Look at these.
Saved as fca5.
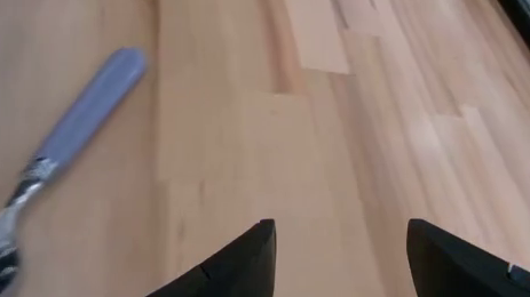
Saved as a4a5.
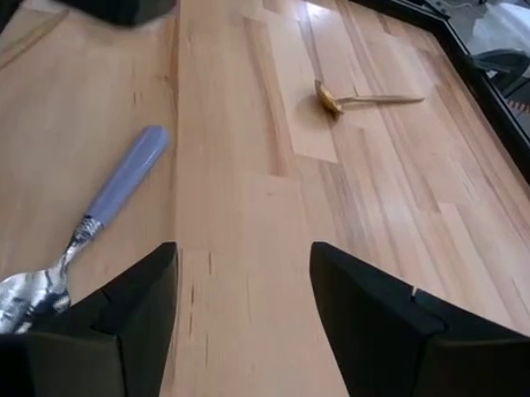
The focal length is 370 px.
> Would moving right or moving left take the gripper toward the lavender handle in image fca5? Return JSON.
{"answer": "left"}
